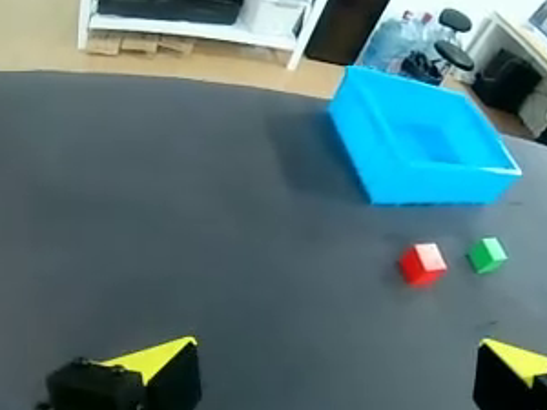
Does the red cube near x=422, y=263 or the spot at pixel x=356, y=361 sit farther from the camera? Answer: the red cube near x=422, y=263
Does the spot at pixel x=279, y=290 or the spot at pixel x=367, y=254 sit farther from the camera? Answer: the spot at pixel x=367, y=254
Does the spot at pixel x=358, y=46 or the spot at pixel x=299, y=254 sit farther from the camera? Answer: the spot at pixel x=358, y=46
Check whether the distance from the camera to the spot at pixel x=161, y=179 exceeds 100 millimetres. Answer: yes
The spot at pixel x=77, y=146 — depth (mm)? Roughly is fine. Don't use digits. Answer: three hundred eighteen millimetres
Estimate the true distance between the red cube near x=422, y=263 and the spot at pixel x=279, y=290. Give it in mm. Roughly is fine. Don't use digits. Answer: one hundred thirty-nine millimetres
How far apart, point to point, are the spot at pixel x=356, y=361 and the spot at pixel x=161, y=179 (mm)? Roughly is fine. Don't use digits. Answer: two hundred twenty-two millimetres
